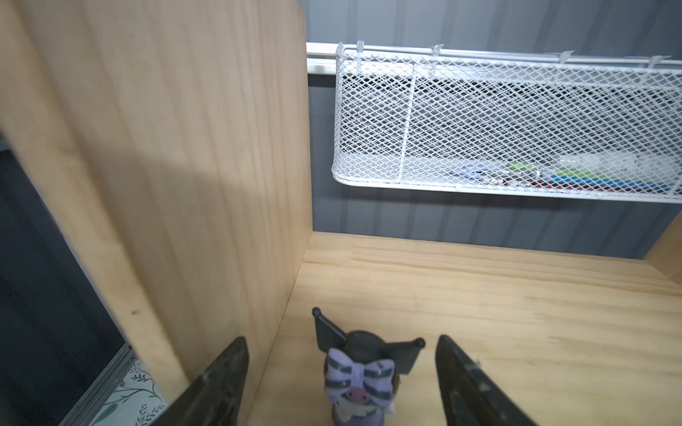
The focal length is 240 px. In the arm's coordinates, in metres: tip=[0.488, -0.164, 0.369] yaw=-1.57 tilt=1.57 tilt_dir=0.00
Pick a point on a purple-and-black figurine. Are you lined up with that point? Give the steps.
Purple-and-black figurine: pixel (356, 377)
Where the gripper would land, going straight down: (338, 381)
Error right in the picture ≈ 0.007 m
Error up in the picture ≈ 0.002 m
Picture right, in the arm's axes = (cos(yaw), sin(yaw)) = (cos(-1.57), sin(-1.57)) = (0.001, -1.000)
Picture up, in the arm's axes = (-sin(yaw), cos(yaw)) = (1.000, 0.001)
Move = error right × picture right + error up × picture up = 0.007 × (0.001, -1.000) + 0.002 × (1.000, 0.001) = (0.002, -0.007) m
Target = tip + move = (0.488, -0.164) + (0.002, -0.007) = (0.490, -0.171) m
Length of the move = √(0.002² + (-0.007)²) = 0.007 m
Lined up (within 0.02 m)? 0.007 < 0.02, so yes
